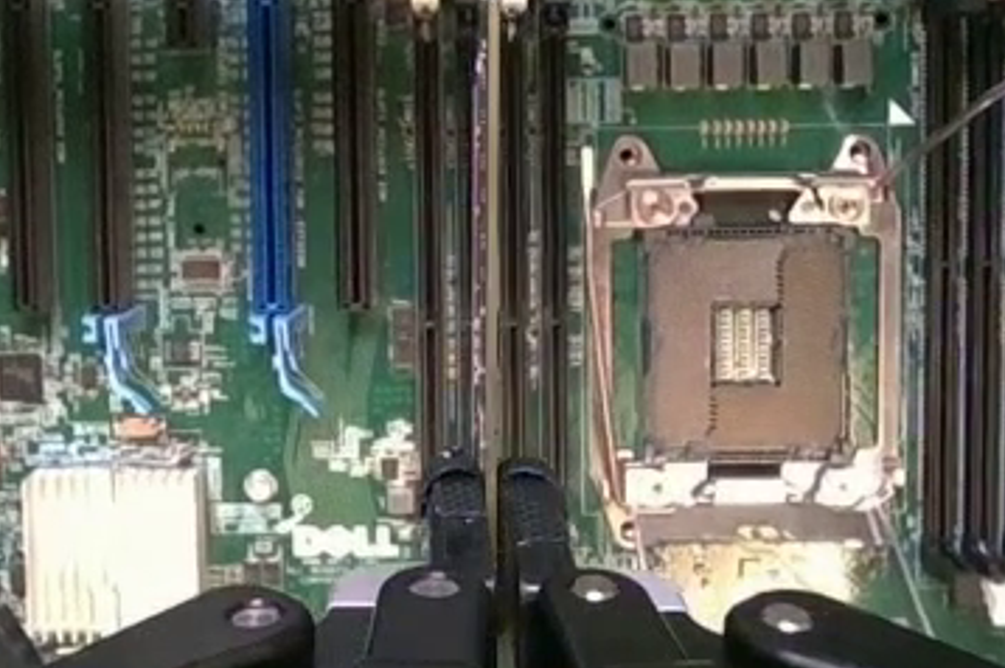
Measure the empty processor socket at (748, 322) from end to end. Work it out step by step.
Physical size ~ 5.7 cm
Opposite edges: (748, 234), (748, 461)
Size in pixels = 461 - 234 = 227 px
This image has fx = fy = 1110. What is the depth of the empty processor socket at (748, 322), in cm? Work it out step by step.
Distance from the camera = focal length * physical size / size in pixels = 1110 * 5.7 / 227 = 27.9 cm
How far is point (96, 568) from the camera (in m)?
0.276
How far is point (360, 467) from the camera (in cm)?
28.0
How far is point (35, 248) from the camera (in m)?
0.272
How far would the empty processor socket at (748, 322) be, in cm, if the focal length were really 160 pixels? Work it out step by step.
Distance from the camera = focal length * physical size / size in pixels = 160 * 5.7 / 227 = 4.0 cm
